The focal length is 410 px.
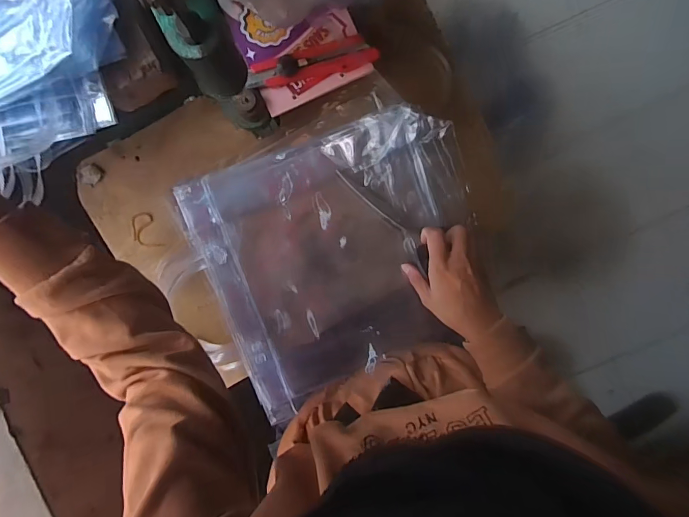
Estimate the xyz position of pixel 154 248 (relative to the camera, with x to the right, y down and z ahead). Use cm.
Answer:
(-22.7, -1.2, 48.4)

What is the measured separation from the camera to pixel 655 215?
1129mm

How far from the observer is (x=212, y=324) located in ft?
1.574

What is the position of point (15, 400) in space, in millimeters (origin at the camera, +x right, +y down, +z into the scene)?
(-338, 146, 417)

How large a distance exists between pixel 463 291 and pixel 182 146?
14.23 inches

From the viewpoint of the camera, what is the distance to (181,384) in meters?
0.326

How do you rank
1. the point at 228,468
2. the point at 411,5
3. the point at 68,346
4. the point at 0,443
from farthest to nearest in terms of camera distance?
1. the point at 411,5
2. the point at 0,443
3. the point at 68,346
4. the point at 228,468

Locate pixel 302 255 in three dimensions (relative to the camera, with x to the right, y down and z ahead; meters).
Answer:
(-0.052, -0.003, 0.501)

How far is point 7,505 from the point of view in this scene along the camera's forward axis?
0.394m

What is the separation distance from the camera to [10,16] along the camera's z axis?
0.360 meters

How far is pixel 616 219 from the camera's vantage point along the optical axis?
1193 millimetres

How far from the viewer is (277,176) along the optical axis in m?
0.482

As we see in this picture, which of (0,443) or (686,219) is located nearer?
(0,443)

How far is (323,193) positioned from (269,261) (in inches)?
4.14

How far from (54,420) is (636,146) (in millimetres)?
1446

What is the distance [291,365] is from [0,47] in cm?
42.4

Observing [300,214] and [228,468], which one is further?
[300,214]

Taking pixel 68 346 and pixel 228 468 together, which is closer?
pixel 228 468

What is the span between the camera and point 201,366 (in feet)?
1.181

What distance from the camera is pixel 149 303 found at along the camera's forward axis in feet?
1.245

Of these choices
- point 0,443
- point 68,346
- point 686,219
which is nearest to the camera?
point 68,346

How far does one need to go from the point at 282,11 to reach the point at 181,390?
1.128ft

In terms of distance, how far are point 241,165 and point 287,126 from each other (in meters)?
0.073
